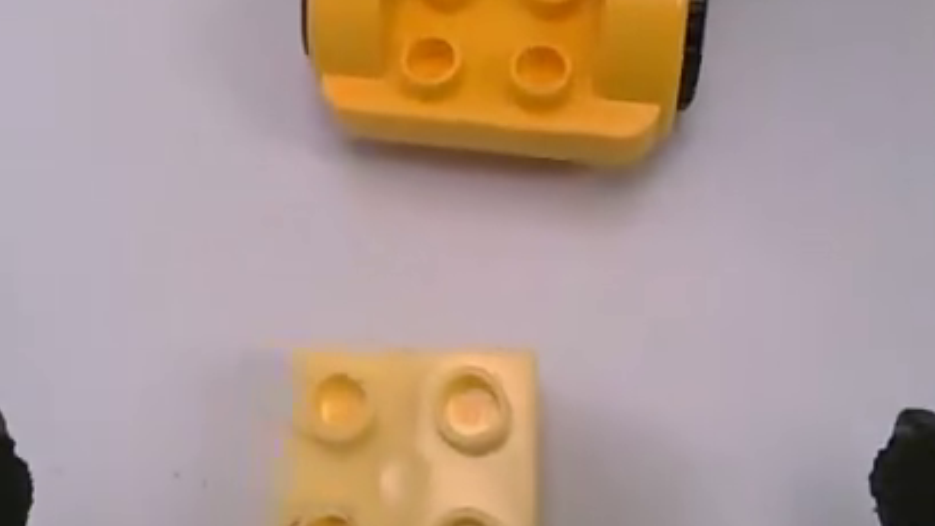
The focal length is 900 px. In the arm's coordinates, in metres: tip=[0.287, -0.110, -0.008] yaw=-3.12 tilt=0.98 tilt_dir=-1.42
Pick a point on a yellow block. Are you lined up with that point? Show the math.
Yellow block: at (408, 511)
Spot straight below the gripper: (464, 478)
Error right in the image ≈ -0.007 m
Error up in the image ≈ -0.004 m
Image right, in the arm's axes = (cos(yaw), sin(yaw)) = (cos(-3.12), sin(-3.12)) = (-1.000, -0.022)
Image up, in the arm's axes = (-sin(yaw), cos(yaw)) = (0.022, -1.000)
Move = error right × image right + error up × image up = -0.007 × (-1.000, -0.022) + (-0.004) × (0.022, -1.000) = (0.007, 0.004) m
New position = tip + move = (0.287, -0.110) + (0.007, 0.004) = (0.294, -0.106) m
Length of the move = √(0.007² + 0.004²) = 0.008 m
Lined up (within 0.02 m)? 0.008 < 0.02, so yes
